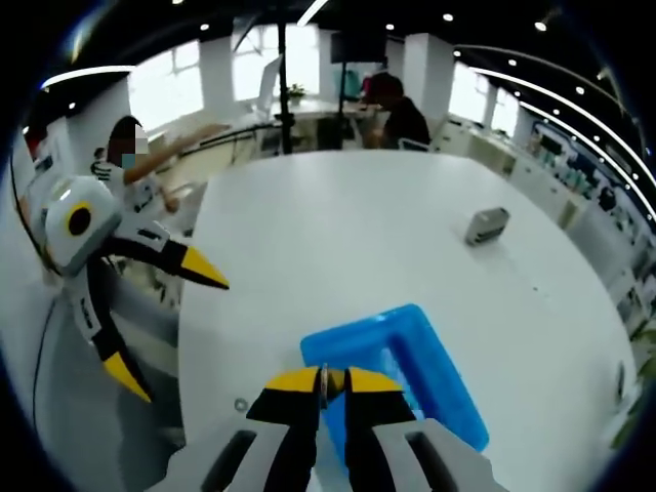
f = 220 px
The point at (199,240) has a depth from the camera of 13.4 in.
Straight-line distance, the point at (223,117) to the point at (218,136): 131.0 in.
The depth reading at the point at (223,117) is 107.5 in.
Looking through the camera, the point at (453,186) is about 21.7 in away.
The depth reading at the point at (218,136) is 21.1 in.
